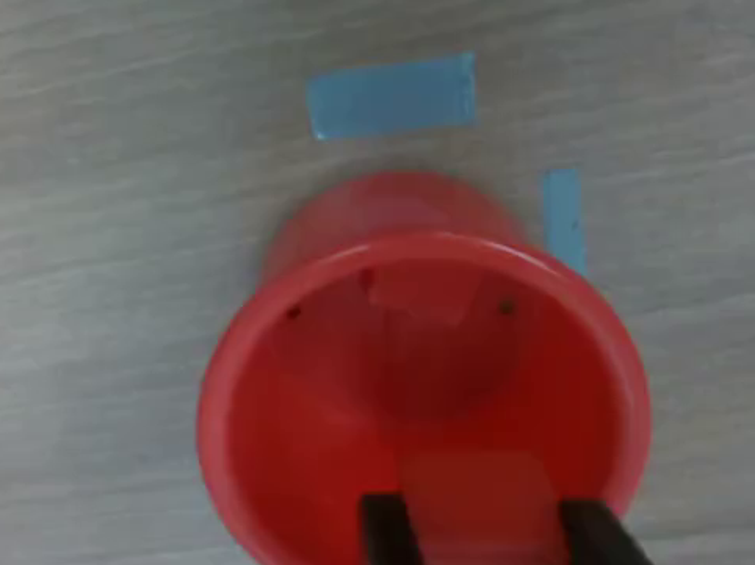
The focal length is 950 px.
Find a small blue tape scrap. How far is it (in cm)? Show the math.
Location: (378, 100)
Edge pixels: (308, 108), (475, 87)
Span in the image = sqrt((475 - 308)^2 + (108 - 87)^2) = 168 px
True span ≈ 4.4 cm
Distance = focal length * true span / span in the image = 950 * 4.4 / 168 = 24.9 cm
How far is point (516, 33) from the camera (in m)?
0.246
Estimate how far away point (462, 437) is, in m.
0.261
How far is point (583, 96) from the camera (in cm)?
25.1
